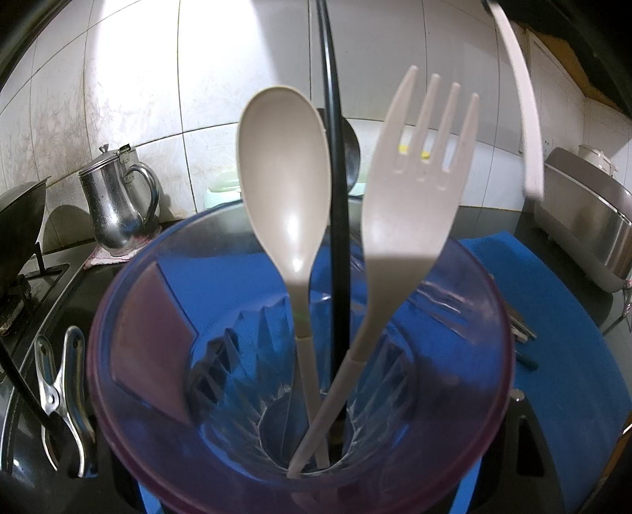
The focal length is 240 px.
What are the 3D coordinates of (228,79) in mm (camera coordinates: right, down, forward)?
(-118, -280, 262)

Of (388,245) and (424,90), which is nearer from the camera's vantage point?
(388,245)

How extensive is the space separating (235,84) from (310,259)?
0.351 metres

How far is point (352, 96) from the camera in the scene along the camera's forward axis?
302 mm

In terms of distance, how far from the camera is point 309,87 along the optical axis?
11.34 inches

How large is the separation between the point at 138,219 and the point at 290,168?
316 mm

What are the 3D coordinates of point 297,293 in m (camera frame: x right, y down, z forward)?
(-0.003, 0.007, 0.073)

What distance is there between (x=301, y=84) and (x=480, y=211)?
440 mm

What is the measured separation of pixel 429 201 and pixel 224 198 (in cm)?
26.6

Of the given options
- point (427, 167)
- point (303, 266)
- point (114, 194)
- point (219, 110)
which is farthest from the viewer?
point (219, 110)

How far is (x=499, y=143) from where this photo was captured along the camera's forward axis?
1.160ft

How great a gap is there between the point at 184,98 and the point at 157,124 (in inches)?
2.39

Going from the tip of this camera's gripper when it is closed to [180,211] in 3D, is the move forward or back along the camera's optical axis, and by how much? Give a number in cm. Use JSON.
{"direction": "forward", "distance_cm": 24.2}

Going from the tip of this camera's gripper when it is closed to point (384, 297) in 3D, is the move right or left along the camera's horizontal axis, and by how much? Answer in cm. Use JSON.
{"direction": "right", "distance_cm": 2.0}

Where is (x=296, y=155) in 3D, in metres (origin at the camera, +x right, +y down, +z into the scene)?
(-0.004, -0.034, 0.067)

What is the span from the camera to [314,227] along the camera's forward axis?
0.229 feet

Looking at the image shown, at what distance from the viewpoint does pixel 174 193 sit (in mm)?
352

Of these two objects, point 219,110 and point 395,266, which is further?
point 219,110

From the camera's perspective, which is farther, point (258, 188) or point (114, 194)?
point (114, 194)

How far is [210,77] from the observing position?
254 millimetres

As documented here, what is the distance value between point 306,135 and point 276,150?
0.010m

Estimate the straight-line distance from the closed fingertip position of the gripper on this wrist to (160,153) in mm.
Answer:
371

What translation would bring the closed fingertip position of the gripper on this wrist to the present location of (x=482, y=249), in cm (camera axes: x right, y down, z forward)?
(26.1, -6.5, 16.4)

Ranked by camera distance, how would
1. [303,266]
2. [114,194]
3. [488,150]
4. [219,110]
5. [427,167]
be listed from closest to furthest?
[427,167]
[303,266]
[114,194]
[219,110]
[488,150]

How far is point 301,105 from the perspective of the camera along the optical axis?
0.199 ft

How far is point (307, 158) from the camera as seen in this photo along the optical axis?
0.218ft

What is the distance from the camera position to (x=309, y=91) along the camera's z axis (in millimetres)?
292
